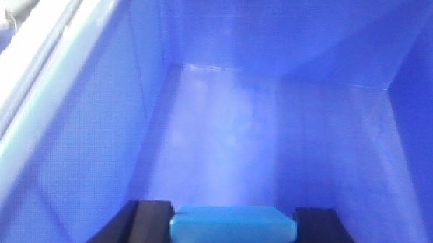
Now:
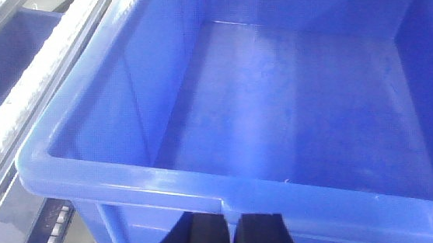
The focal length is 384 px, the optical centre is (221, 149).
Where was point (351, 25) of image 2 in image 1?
[340, 74]
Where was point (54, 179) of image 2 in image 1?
out of view
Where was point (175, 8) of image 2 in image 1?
[128, 70]
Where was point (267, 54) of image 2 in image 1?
[243, 110]
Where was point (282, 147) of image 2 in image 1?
out of view
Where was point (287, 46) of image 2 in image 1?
[266, 99]
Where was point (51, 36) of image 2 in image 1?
out of view
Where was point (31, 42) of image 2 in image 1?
out of view
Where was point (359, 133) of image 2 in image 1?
[350, 221]
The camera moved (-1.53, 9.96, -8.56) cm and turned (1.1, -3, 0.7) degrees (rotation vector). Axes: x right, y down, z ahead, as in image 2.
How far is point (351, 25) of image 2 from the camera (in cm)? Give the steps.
In image 1: (340, 74)
Lens distortion: small
With the camera's turn undone = (340, 74) rotated by (-1.1, 3, -0.7) degrees = (361, 79)
Disparity in y = 79 - 25 = 54 px
Pixels from centre = 79 - 149 = -70 px
Depth = (focal length * move down - pixels from centre * move ahead) / disparity = (384 * 9.96 - (-70) * (-8.56)) / 54 = (3824.64 - 599.2) / 54 = 3225.44 / 54 = 59.7 cm
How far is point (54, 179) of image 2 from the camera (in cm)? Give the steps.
In image 1: out of view, so can't triangulate
Depth by eye ≈ 20.5 cm
